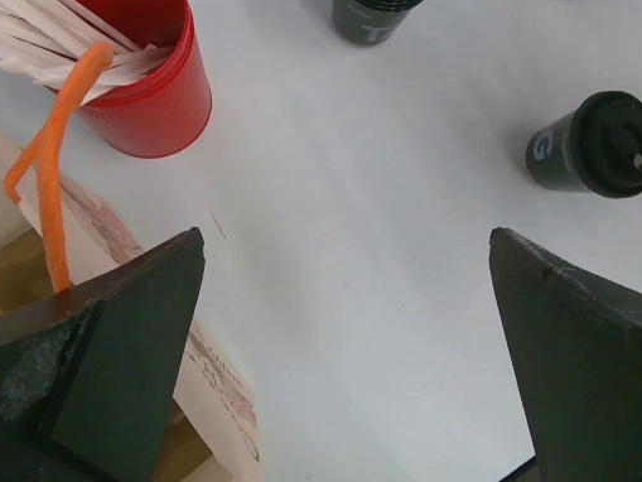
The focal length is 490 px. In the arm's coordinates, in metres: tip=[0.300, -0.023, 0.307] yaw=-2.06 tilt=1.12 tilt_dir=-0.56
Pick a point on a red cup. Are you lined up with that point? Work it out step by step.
Red cup: at (150, 119)
Going straight down, the gripper lands at: (298, 281)
Error right in the image ≈ -0.112 m
Error up in the image ≈ 0.109 m
Image right, in the arm's axes = (cos(yaw), sin(yaw)) = (cos(-2.06), sin(-2.06)) = (-0.470, -0.883)
Image up, in the arm's axes = (-sin(yaw), cos(yaw)) = (0.883, -0.470)
Move = error right × image right + error up × image up = -0.112 × (-0.470, -0.883) + 0.109 × (0.883, -0.470) = (0.149, 0.048) m
New position = tip + move = (0.300, -0.023) + (0.149, 0.048) = (0.449, 0.025) m
Length of the move = √(0.149² + 0.048²) = 0.157 m
Lined up (within 0.02 m)? 0.157 ≥ 0.02, so no
